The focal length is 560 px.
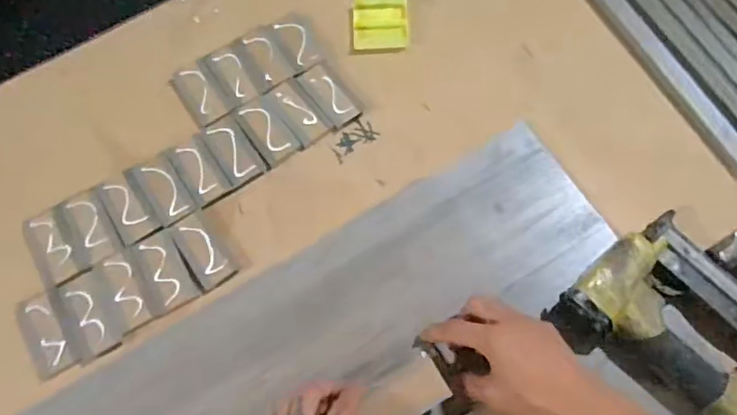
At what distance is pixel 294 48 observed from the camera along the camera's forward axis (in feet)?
2.113

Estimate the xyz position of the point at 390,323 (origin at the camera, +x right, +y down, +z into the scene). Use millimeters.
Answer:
(23, 119, 573)

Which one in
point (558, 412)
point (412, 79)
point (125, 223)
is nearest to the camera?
point (558, 412)

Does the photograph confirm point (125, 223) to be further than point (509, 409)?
Yes

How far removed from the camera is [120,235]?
22.51 inches

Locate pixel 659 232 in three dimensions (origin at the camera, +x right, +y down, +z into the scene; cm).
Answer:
(27.5, 2.4, 52.9)

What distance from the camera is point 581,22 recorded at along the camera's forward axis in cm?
64.6

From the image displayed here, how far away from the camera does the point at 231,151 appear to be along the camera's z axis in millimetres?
599

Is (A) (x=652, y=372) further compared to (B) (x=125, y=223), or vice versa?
(B) (x=125, y=223)

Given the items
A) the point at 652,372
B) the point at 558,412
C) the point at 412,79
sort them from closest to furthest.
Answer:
the point at 558,412, the point at 652,372, the point at 412,79

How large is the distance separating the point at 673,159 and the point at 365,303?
0.361 m

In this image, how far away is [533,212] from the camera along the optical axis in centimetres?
57.8

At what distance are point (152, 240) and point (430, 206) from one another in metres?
0.291

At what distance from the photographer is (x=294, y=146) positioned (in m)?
0.603

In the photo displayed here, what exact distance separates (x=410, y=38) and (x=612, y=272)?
340 millimetres

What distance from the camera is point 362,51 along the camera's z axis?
642 millimetres

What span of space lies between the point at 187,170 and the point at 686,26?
56.6 cm

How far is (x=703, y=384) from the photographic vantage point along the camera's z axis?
486mm

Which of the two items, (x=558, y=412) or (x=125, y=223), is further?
(x=125, y=223)

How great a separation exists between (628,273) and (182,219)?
1.431ft

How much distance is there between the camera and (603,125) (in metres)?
0.612

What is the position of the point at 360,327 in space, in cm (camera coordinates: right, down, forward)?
(-0.9, 12.3, 57.0)

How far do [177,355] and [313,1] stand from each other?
0.428 metres
